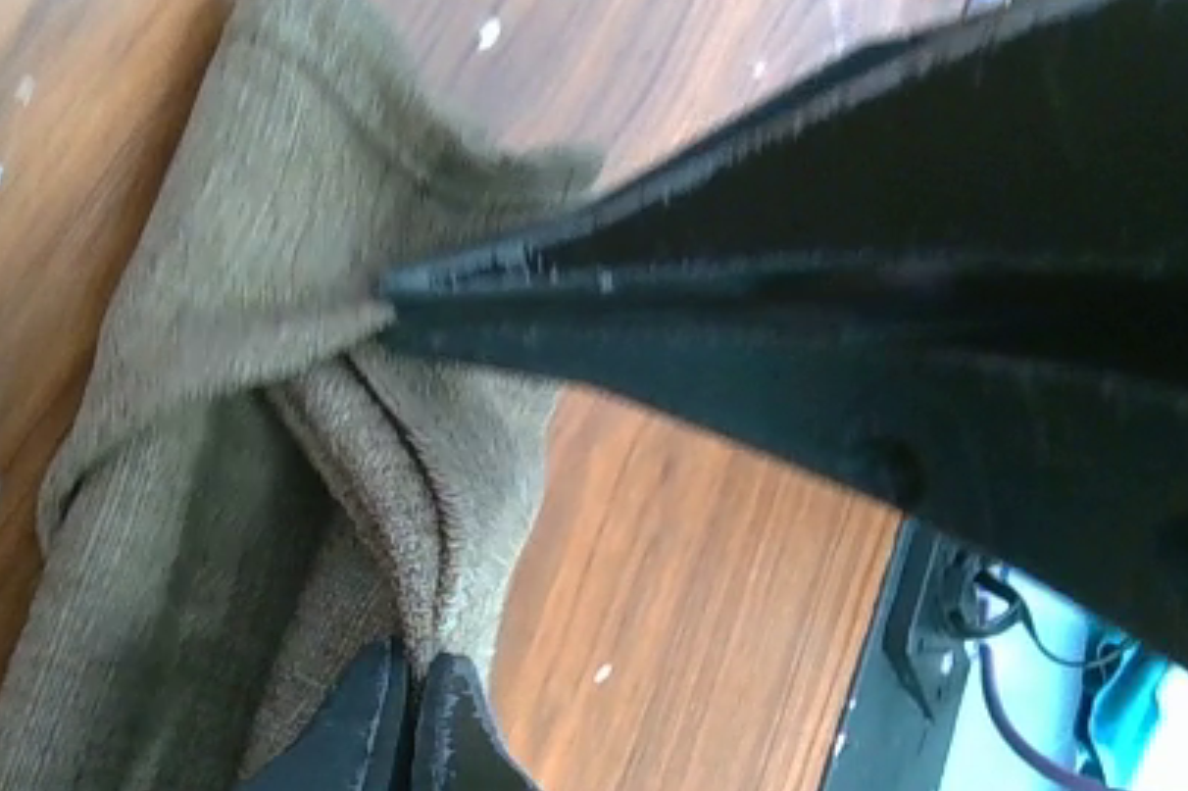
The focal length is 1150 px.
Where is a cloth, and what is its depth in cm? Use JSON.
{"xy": [274, 495], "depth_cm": 16.4}
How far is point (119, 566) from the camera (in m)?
0.146
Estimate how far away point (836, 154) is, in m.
0.104
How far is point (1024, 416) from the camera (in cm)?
9.4
